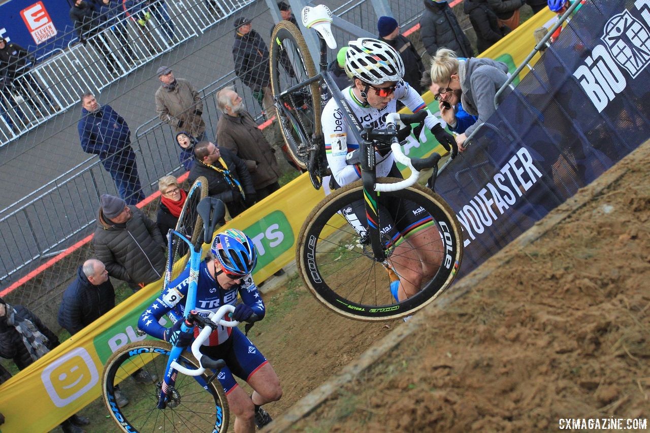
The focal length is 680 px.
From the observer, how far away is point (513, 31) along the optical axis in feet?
33.6

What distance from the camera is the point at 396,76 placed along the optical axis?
5.21 metres

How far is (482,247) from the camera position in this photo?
6586mm

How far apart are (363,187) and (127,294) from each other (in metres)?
5.51

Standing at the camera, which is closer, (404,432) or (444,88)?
(404,432)

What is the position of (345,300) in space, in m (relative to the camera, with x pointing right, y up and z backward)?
(0.17, -0.69, -5.59)

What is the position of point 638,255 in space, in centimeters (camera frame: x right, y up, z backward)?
(202, -25, -441)

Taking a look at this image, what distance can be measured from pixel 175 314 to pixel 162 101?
173 inches

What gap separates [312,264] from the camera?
534cm

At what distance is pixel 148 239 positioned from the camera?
8227mm

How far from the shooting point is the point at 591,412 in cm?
361

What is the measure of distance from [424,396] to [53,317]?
695 cm

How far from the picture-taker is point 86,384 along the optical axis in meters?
7.81

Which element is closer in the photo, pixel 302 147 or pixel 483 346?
pixel 483 346

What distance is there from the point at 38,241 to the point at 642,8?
7617 mm

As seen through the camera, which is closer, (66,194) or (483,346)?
(483,346)

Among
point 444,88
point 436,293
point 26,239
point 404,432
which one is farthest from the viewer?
point 26,239

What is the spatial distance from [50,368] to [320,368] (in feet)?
9.77

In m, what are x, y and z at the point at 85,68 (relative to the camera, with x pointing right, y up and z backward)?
(-3.16, 1.95, -9.02)

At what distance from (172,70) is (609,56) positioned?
6079 millimetres

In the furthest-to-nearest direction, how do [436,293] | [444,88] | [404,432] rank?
1. [444,88]
2. [436,293]
3. [404,432]

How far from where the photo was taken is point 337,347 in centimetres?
754

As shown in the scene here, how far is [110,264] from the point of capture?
326 inches
